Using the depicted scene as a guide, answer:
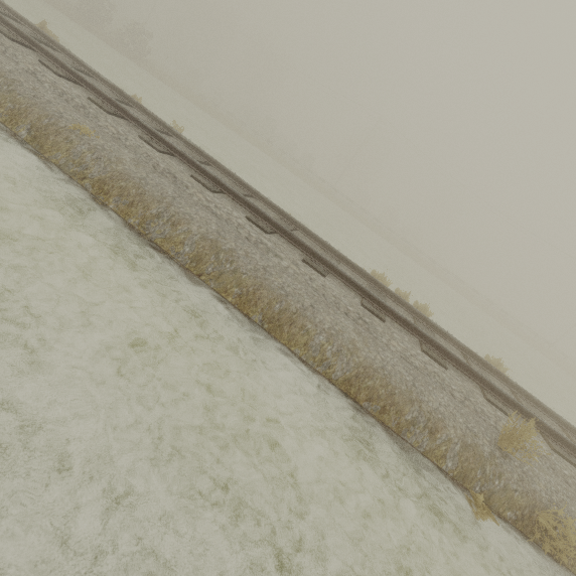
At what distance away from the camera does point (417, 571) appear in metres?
3.59

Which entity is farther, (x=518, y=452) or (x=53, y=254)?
(x=518, y=452)

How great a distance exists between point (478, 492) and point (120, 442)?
4694mm

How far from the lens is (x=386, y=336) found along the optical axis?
18.6 ft

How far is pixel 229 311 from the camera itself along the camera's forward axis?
191 inches

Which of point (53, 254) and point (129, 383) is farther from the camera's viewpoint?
point (53, 254)

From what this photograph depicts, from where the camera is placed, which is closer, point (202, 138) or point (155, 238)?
point (155, 238)

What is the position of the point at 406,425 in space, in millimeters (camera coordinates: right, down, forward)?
(1710, 1983, 4579)

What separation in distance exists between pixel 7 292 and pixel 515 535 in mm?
7065

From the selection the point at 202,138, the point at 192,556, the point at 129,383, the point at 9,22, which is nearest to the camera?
the point at 192,556

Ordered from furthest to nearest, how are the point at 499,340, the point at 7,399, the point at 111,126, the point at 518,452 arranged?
the point at 499,340 → the point at 111,126 → the point at 518,452 → the point at 7,399

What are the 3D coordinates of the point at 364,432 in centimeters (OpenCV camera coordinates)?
(108, 204, 450)

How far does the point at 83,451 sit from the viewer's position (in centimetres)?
271

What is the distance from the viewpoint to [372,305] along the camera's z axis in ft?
20.7

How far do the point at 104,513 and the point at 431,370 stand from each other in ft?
16.5

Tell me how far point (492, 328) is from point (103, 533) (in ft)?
107

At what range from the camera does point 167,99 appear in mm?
25596

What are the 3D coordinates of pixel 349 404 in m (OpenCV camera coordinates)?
(0.90, 1.69, 4.62)

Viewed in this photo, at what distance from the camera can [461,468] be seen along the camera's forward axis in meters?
4.47

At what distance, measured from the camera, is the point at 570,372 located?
31.6 meters

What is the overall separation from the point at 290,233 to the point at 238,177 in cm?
274

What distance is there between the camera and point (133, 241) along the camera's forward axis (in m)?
5.02
